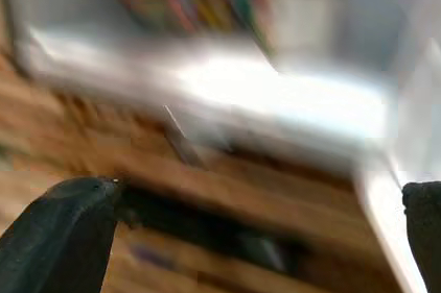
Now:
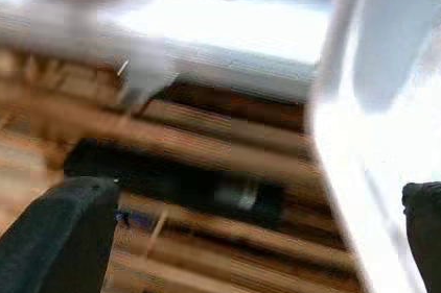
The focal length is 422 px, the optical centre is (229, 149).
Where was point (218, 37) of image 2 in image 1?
[266, 100]
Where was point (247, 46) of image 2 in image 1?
[291, 111]
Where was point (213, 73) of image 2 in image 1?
[257, 132]
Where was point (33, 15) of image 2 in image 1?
[101, 63]
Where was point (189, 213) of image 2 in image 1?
[211, 260]
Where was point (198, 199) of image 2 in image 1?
[220, 247]
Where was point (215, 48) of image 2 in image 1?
[262, 110]
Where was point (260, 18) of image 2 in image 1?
[304, 87]
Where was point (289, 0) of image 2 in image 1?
[330, 74]
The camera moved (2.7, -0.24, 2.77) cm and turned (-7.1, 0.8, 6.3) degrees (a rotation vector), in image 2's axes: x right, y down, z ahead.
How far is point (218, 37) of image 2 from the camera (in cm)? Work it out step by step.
Same point in image 1: (266, 100)
Lens distortion: small
Corrected for the turn = (266, 100) rotated by (7.1, -0.8, -6.3) degrees = (252, 43)
Disparity in x = 252 - 218 = 34 px
Pixels from centre = 252 - 229 = 23 px
Depth = (focal length · move right - pixels from centre · move ahead) / disparity = (422 · 2.7 - 23 · 2.77) / 34 = (1139.4 - 63.71) / 34 = 1075.69 / 34 = 31.6 cm
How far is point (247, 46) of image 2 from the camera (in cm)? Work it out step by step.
Same point in image 1: (291, 111)
Lens distortion: small
Corrected for the turn = (291, 111) rotated by (7.1, -0.8, -6.3) degrees = (279, 51)
Disparity in x = 279 - 247 = 32 px
Pixels from centre = 279 - 229 = 50 px
Depth = (focal length · move right - pixels from centre · move ahead) / disparity = (422 · 2.7 - 50 · 2.77) / 32 = (1139.4 - 138.5) / 32 = 1000.9 / 32 = 31.3 cm
